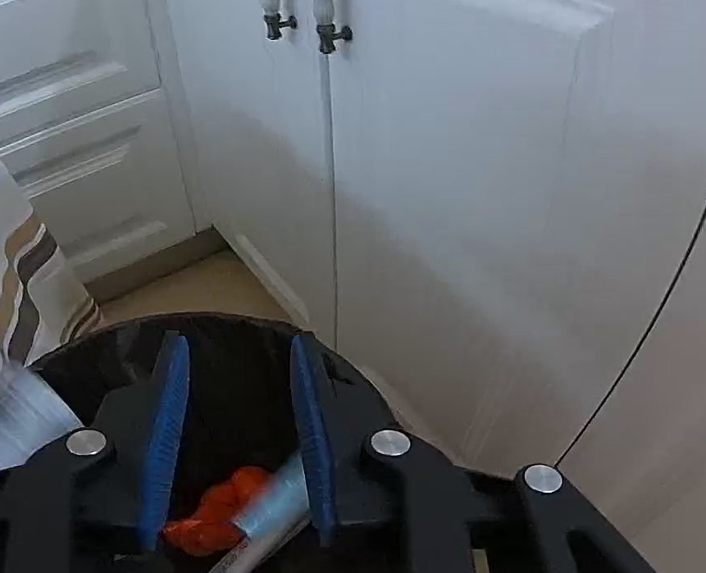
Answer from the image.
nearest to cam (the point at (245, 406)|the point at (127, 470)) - The point at (127, 470).
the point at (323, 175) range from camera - 527 mm.
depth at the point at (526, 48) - 266 mm.
